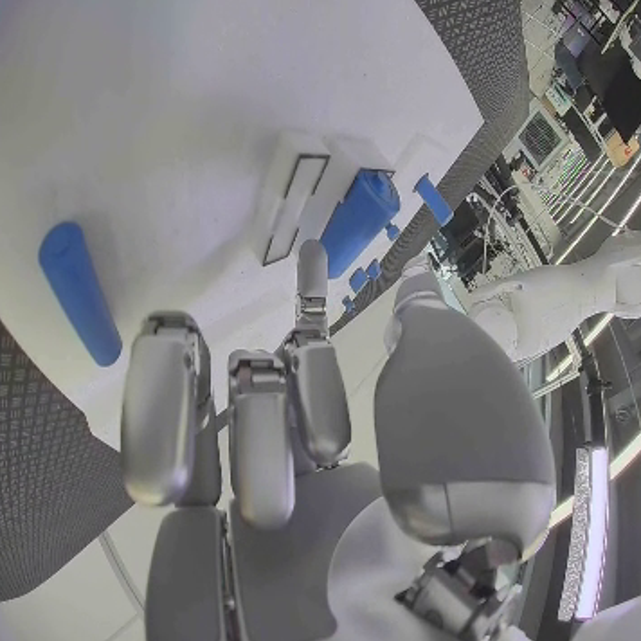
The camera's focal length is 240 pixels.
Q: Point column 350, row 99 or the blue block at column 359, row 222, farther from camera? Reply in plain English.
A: The more distant is the blue block at column 359, row 222.
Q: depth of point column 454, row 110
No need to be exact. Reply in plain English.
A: I'd estimate 0.16 m.
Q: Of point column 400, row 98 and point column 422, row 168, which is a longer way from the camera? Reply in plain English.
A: The farther one is point column 422, row 168.
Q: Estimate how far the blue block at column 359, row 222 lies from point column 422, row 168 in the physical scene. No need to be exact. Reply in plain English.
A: approx 0.13 m
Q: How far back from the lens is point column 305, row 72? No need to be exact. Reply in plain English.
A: 0.07 m from the camera.
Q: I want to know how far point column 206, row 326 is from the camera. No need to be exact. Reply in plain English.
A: The camera is 0.15 m from point column 206, row 326.
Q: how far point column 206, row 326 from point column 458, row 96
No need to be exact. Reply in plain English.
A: 0.24 m
